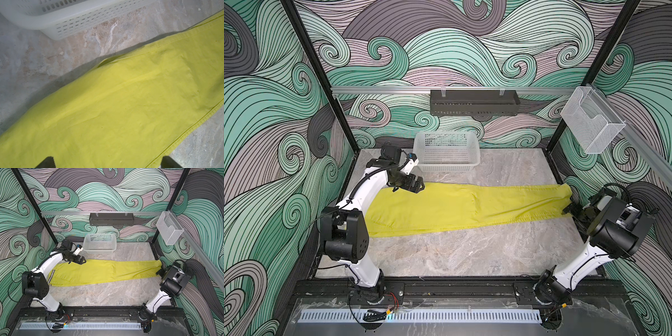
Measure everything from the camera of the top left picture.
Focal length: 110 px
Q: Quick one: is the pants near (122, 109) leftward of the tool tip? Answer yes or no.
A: No
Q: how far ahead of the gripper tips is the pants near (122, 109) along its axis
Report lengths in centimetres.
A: 14.6
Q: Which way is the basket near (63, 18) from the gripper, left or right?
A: left
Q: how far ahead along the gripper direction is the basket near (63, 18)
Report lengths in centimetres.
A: 10.0
